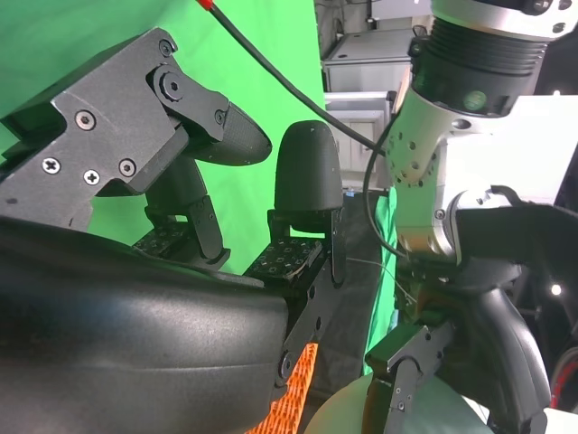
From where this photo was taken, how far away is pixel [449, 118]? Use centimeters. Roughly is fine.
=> 20cm
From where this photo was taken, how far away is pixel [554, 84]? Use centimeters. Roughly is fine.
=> 439cm
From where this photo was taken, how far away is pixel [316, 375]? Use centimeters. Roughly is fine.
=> 91cm
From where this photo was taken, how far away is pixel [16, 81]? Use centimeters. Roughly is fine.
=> 19cm
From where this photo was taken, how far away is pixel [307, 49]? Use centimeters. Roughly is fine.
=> 60cm
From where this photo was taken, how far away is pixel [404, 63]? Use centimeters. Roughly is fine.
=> 221cm
